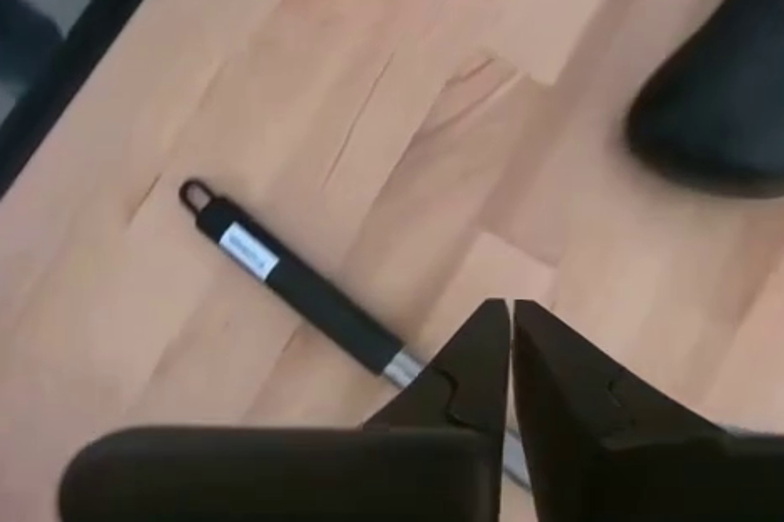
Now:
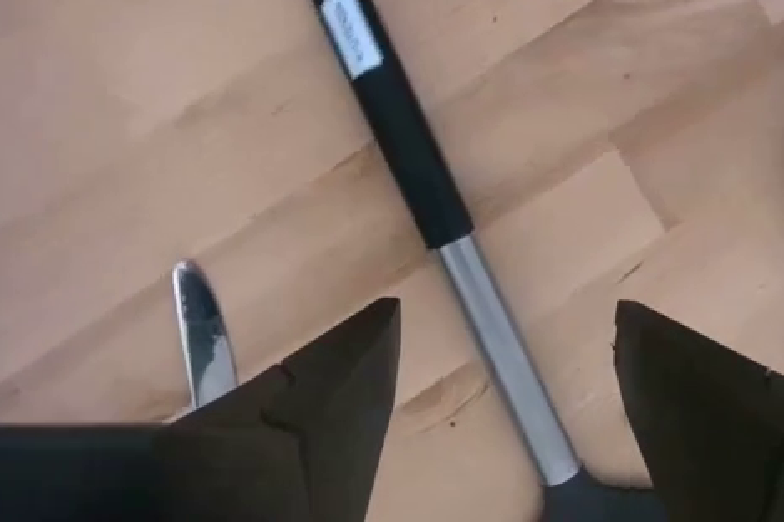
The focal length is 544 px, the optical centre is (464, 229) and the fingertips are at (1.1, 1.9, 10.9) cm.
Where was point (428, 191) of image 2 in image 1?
[357, 337]
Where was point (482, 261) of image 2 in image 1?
[421, 364]
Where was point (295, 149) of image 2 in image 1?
[248, 351]
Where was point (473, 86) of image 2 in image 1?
[358, 239]
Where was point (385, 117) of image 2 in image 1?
[300, 299]
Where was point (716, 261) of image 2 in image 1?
[608, 271]
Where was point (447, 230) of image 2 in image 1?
[382, 357]
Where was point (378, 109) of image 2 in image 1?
[293, 295]
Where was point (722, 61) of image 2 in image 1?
[528, 128]
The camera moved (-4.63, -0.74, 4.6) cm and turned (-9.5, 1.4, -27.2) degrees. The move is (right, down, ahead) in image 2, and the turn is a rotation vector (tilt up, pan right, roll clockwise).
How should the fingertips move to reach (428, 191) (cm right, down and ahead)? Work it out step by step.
Same point in image 1: (357, 337)
Lens distortion: small
With the camera's turn undone = (357, 337) rotated by (9.5, -1.4, 27.2) degrees = (328, 186)
Shift in x = 328 - 428 = -100 px
Pixels from centre = 328 - 464 = -136 px
Depth = (focal length * move right - pixels from centre * move ahead) / shift = (544 * (-4.63) - (-136) * 4.6) / (-100) = (-2518.72 - (-625.6)) / (-100) = -1893.12 / (-100) = 18.9 cm
Right of the camera = (x - centre x) * depth / focal length = (428 - 464) * 18.9 / 544 = -1.3 cm
Down from the camera = (y - centre y) * depth / focal length = (191 - 229) * 18.9 / 544 = -1.3 cm
From the fingertips = (right, down, depth) - fingertips = (-1.3, -1.3, 18.9) - (1.1, 1.9, 10.9) = (-2.4, -3.2, 8.0) cm
Between the fingers? no
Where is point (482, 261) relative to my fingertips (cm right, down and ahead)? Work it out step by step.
Same point in image 1: (421, 364)
Lens distortion: small
With the camera's turn undone = (421, 364) rotated by (9.5, -1.4, 27.2) degrees = (374, 238)
Shift in x = 374 - 482 = -108 px
Pixels from centre = 374 - 464 = -90 px
Depth = (focal length * move right - pixels from centre * move ahead) / shift = (544 * (-4.63) - (-90) * 4.6) / (-108) = (-2518.72 - (-414)) / (-108) = -2104.72 / (-108) = 19.5 cm
Right of the camera = (x - centre x) * depth / focal length = (482 - 464) * 19.5 / 544 = 0.6 cm
Down from the camera = (y - centre y) * depth / focal length = (261 - 229) * 19.5 / 544 = 1.1 cm
From the fingertips = (right, down, depth) - fingertips = (0.6, 1.1, 19.5) - (1.1, 1.9, 10.9) = (-0.5, -0.8, 8.6) cm
Between the fingers? no
